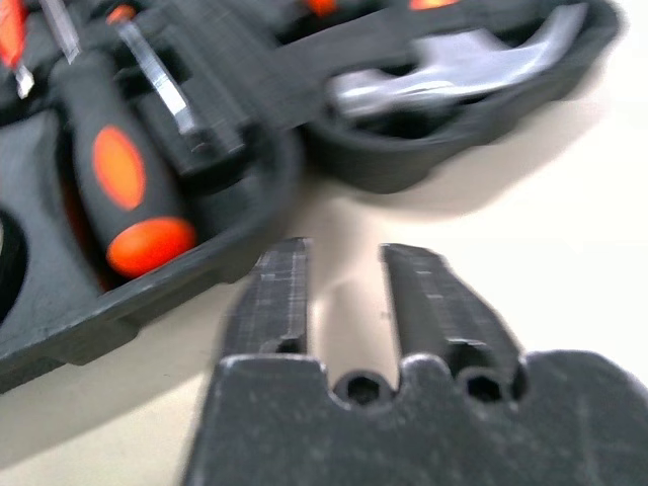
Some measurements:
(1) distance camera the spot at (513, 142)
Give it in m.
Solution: 0.166m.
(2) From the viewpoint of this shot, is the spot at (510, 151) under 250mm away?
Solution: Yes.
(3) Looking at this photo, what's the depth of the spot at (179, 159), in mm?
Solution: 132mm.
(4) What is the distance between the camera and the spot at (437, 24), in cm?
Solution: 16.2cm.
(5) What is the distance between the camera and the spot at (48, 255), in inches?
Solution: 4.4in.
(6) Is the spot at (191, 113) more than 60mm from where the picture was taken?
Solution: Yes.
